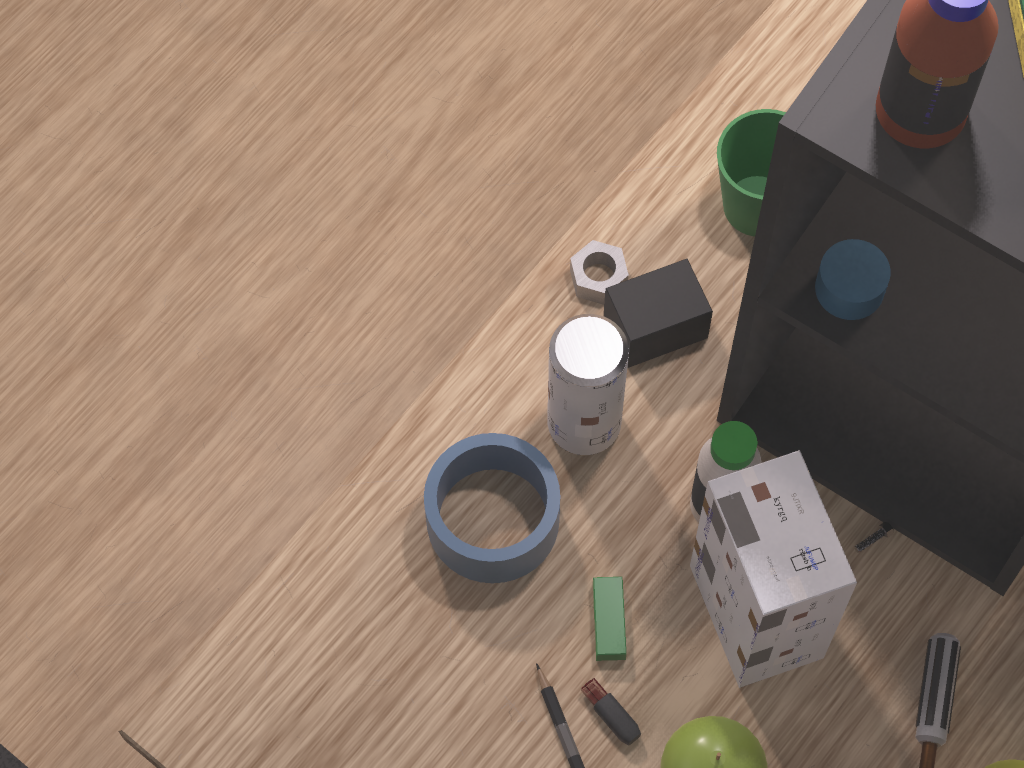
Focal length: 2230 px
Operator: How much is the distance from the box seen at [770, 568] to the nut seen at [593, 257] in meters? Roughly is fine.
Robot: 0.3
Operator: Give an estimate of the distance between the block seen at [659, 311] and the spot at pixel [327, 507]. Use meters. Roughly is fine.
Robot: 0.3
Operator: Straight-line distance, the spot at pixel [700, 415] to the spot at pixel [859, 381] in meters? Roughly is fine.
Robot: 0.1
Operator: what depth is the spot at pixel [885, 0] at
Use meters. Roughly is fine.
Robot: 1.2
Operator: Which is nearer to us in this shot, the nut seen at [593, 257] or the box seen at [770, 568]?
Robot: box
Operator: What distance is the spot at pixel [859, 381] from the camera at in meters? Roughly is fine.
Robot: 1.6
